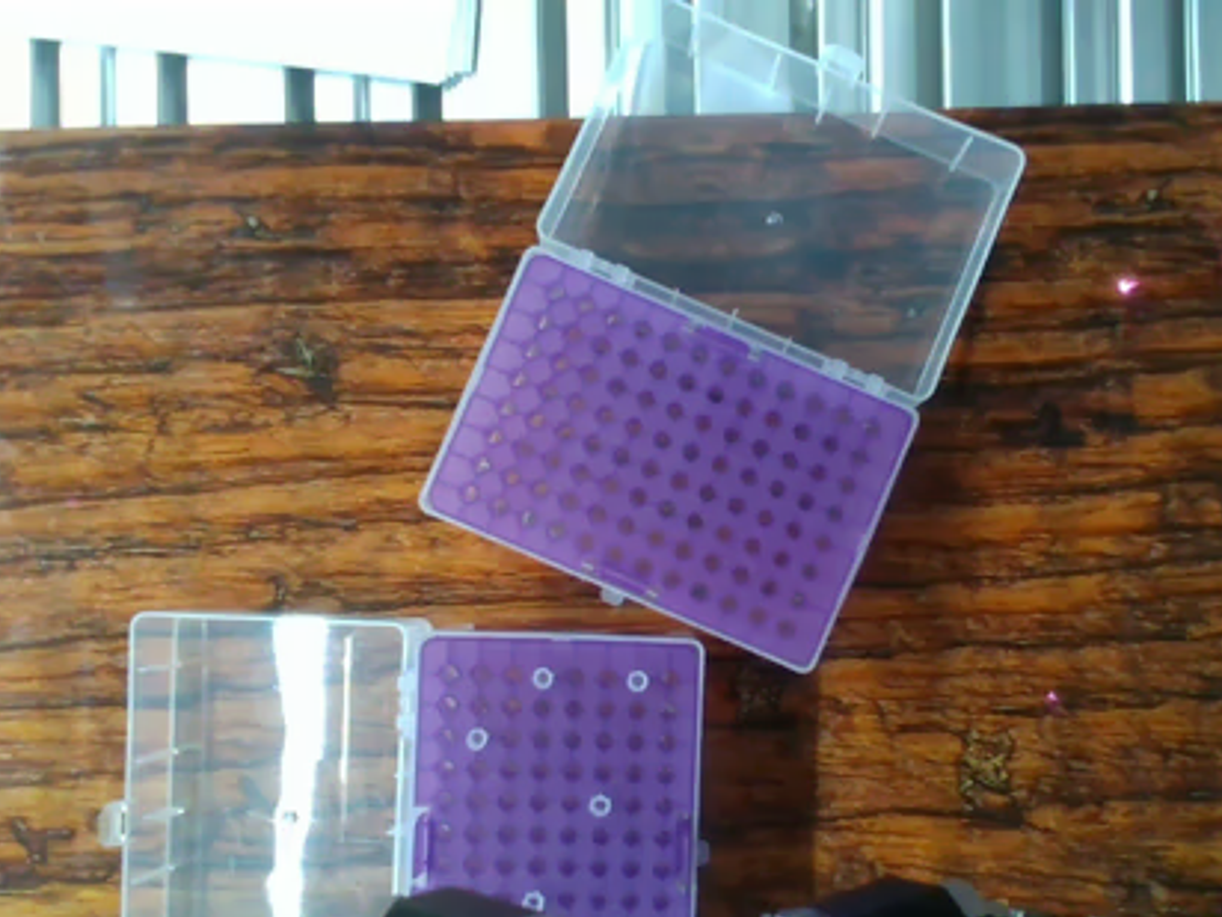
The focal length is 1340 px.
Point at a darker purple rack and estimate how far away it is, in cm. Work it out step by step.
Pixel: (559, 716)
Edge pixels: (415, 783), (694, 792)
Span in pixels = √((694 − 415)² + (792 − 783)²) = 279 px
Physical span ≈ 7.8 cm
Depth = focal length × physical span / span in pixels = 1340 × 7.8 / 279 = 37.5 cm
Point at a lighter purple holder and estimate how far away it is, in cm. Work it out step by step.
Pixel: (665, 458)
Edge pixels: (472, 377), (865, 545)
Span in pixels = √((865 − 472)² + (545 − 377)²) = 427 px
Physical span ≈ 12.1 cm
Depth = focal length × physical span / span in pixels = 1340 × 12.1 / 427 = 38.0 cm
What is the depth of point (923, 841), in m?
0.424
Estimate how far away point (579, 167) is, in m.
0.412
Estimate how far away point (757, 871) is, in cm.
42.2
